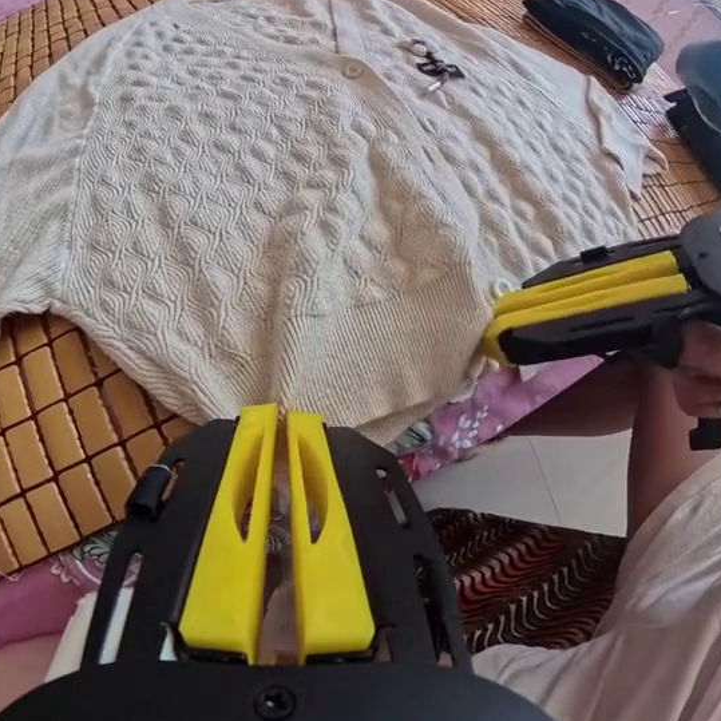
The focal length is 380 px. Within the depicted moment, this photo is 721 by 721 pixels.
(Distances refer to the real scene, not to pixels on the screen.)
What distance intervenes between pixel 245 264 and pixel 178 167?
0.094 m

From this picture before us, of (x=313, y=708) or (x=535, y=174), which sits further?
(x=535, y=174)

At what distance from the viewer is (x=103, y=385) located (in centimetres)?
18.1

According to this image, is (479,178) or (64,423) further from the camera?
(479,178)

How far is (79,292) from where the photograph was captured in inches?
6.94

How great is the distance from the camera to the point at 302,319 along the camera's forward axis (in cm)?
19.4

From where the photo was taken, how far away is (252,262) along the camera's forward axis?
206 mm

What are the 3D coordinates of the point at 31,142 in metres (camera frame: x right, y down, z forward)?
(-0.267, -0.203, 0.213)

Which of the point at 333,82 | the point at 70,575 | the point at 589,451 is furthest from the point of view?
the point at 589,451

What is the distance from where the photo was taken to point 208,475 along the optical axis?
0.083 m

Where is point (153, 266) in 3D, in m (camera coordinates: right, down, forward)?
(-0.116, -0.057, 0.191)

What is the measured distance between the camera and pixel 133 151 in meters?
0.215

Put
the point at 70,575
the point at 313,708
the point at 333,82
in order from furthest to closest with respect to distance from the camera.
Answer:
the point at 333,82 > the point at 70,575 > the point at 313,708

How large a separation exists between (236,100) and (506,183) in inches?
8.70

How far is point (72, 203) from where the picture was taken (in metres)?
0.195

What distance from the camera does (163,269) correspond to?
0.193 m

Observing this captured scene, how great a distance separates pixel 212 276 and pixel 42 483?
0.155 m

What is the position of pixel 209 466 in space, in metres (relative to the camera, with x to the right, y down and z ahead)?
(-0.037, 0.026, 0.086)

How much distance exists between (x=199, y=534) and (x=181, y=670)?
0.031m

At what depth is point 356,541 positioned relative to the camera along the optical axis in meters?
0.074

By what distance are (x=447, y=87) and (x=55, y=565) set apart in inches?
19.08

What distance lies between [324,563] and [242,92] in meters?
0.328

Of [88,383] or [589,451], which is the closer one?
[88,383]
